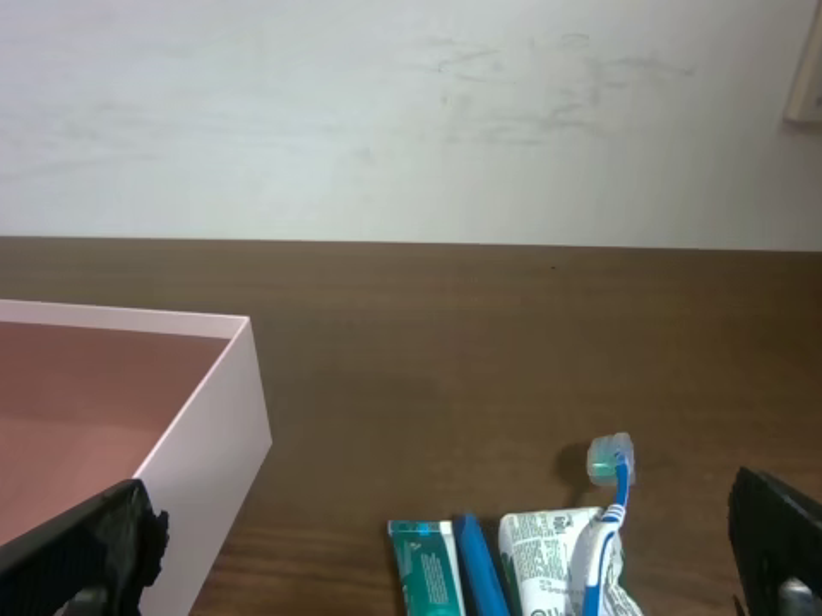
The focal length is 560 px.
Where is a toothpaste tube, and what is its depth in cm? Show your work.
Location: (422, 539)
Endpoints: (400, 572), (456, 563)
Size in pixels = √((456 − 400)² + (572 − 563)²) = 57 px
Real size ≈ 2.6 cm
Distance from the camera = focal length × real size ÷ size in pixels = 560 × 2.6 ÷ 57 = 25.5 cm
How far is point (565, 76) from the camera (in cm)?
53.9
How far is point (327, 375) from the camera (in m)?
0.414
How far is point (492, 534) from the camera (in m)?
0.290
